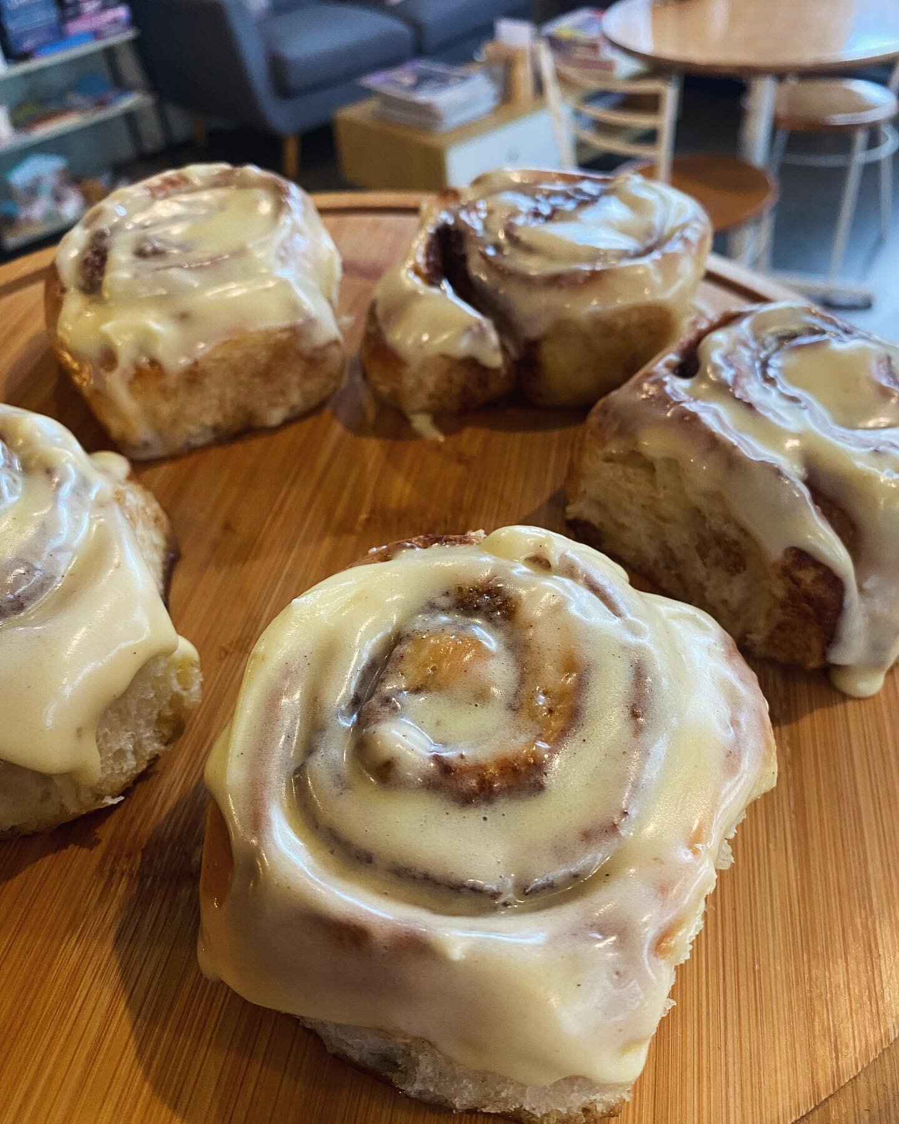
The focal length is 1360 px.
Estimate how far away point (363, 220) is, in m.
0.392
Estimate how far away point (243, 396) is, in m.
0.337
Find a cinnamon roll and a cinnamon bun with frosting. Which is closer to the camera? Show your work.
Cinnamon roll: pixel (534, 289), depth ≈ 32.8 cm
Cinnamon bun with frosting: pixel (477, 815), depth ≈ 25.2 cm
Comparison: 25.2 < 32.8
Answer: cinnamon bun with frosting
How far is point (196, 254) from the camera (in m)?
0.332
